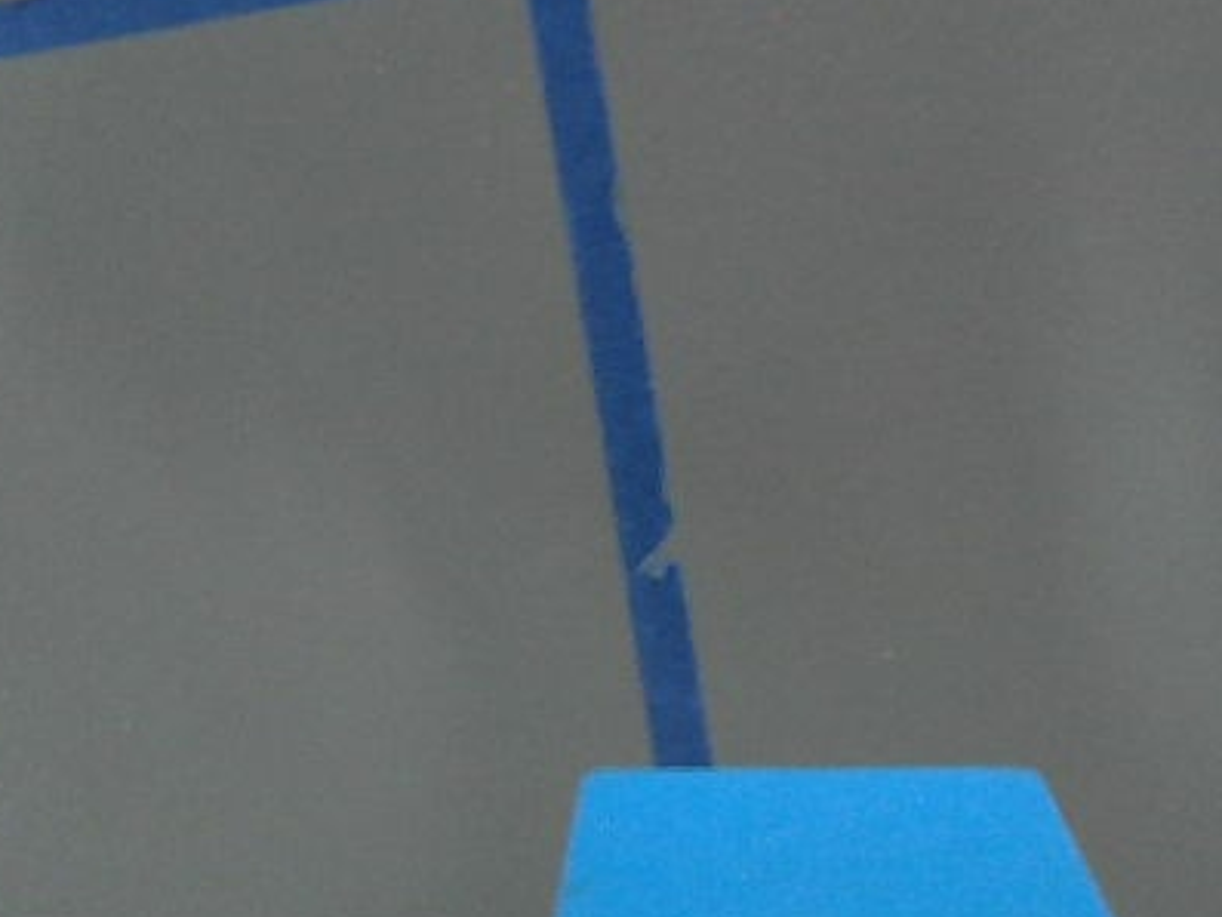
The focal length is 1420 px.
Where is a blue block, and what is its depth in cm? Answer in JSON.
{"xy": [771, 896], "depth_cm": 12.2}
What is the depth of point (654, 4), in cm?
21.7
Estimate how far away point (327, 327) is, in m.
0.231
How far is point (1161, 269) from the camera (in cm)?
20.9
